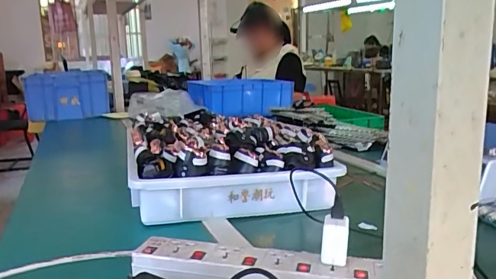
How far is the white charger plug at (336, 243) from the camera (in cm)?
49.8
